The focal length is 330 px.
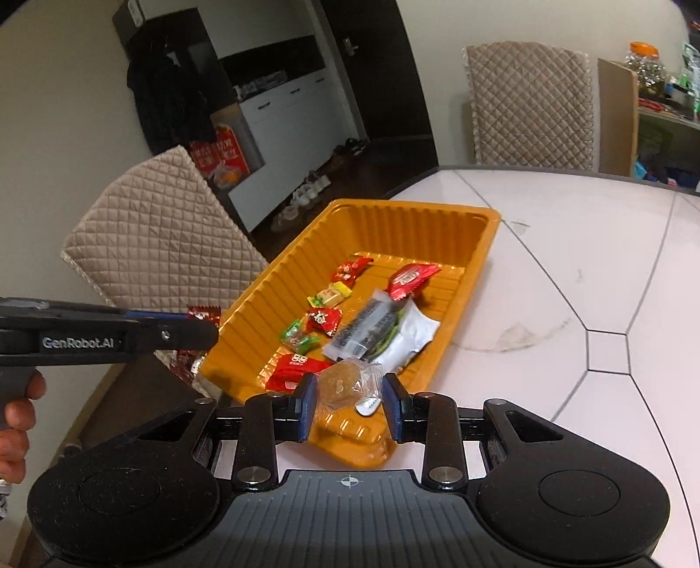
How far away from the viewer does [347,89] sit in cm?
260.5

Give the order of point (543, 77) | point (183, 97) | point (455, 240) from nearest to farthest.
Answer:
point (455, 240)
point (543, 77)
point (183, 97)

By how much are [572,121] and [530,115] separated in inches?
5.72

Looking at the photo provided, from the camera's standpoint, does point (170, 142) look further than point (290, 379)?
Yes

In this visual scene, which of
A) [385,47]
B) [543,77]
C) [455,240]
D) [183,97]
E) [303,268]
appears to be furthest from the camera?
[385,47]

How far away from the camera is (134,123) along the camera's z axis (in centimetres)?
146.5

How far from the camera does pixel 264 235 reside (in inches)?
85.12

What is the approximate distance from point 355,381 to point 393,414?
4.0cm

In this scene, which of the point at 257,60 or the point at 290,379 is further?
the point at 257,60

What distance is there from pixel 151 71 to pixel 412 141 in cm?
222.6

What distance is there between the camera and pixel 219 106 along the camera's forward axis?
1.786 m

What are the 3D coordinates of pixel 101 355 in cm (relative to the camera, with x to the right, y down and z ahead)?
(-10.6, 2.2, 10.8)

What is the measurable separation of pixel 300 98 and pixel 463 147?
163.1 cm

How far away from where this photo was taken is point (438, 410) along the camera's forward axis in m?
0.087

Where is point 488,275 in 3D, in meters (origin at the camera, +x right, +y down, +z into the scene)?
(0.151, -0.029, 0.335)

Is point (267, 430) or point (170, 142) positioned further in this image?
point (170, 142)

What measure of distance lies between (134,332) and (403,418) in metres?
0.119

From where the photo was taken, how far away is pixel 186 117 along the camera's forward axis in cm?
164.9

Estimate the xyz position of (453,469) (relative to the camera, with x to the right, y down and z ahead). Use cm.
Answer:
(2.1, 3.5, 5.9)

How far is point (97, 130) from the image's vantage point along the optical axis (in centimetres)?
126.1

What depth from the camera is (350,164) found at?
266.7 centimetres

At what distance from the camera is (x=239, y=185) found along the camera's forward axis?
1.938m

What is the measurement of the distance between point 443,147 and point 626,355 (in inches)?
51.57
